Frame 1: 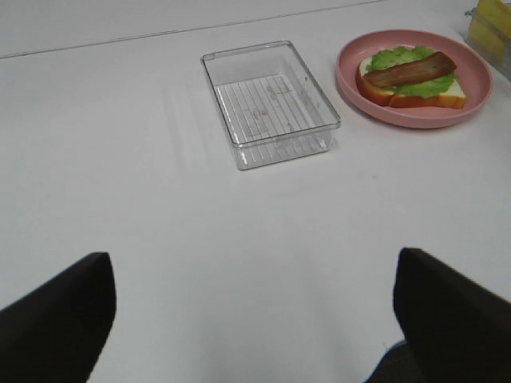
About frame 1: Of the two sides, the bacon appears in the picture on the right.
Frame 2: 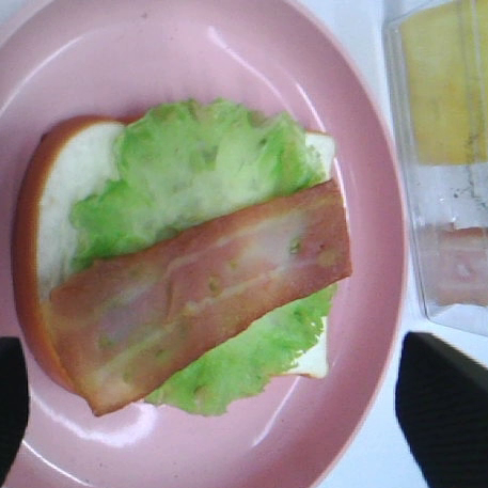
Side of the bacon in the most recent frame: left.
